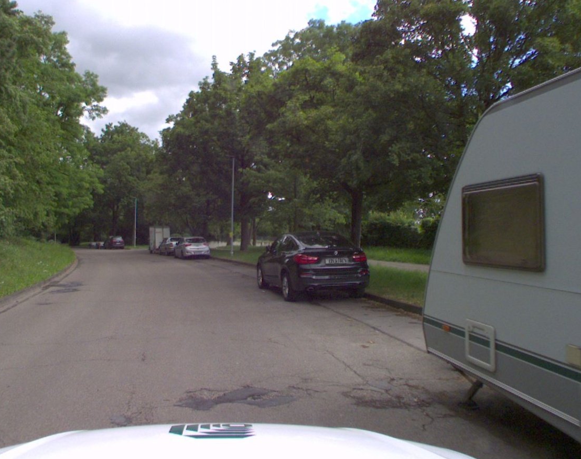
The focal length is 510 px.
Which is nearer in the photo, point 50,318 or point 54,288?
point 50,318

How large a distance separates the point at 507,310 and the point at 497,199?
32.7 inches

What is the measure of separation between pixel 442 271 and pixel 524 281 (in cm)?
112

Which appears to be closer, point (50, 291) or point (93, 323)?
point (93, 323)

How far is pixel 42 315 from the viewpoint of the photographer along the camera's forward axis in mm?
9489

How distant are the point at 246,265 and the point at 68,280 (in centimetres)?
933

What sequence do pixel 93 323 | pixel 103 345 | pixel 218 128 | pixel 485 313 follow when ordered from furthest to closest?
1. pixel 218 128
2. pixel 93 323
3. pixel 103 345
4. pixel 485 313

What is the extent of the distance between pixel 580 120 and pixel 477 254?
131 cm

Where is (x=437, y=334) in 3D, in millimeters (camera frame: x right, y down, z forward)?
(1257, 943, 4912)

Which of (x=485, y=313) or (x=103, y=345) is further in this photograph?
(x=103, y=345)

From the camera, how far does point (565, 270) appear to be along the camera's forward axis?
3.36m

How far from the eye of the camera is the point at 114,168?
58837mm

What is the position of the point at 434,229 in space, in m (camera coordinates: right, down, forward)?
(1.23, 0.00, 4.89)

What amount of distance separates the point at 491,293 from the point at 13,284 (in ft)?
41.3

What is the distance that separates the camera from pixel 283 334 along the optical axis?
307 inches

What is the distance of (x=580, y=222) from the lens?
3250 millimetres

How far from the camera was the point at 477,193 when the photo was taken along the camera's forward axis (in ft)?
14.3

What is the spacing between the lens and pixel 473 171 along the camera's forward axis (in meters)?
4.32

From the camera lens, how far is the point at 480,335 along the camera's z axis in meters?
4.21

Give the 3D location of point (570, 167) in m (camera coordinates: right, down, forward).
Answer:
(1.58, -0.36, 3.31)

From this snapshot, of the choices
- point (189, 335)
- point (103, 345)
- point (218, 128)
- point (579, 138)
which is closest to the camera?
point (579, 138)

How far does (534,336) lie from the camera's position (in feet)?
11.9

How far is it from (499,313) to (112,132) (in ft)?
235
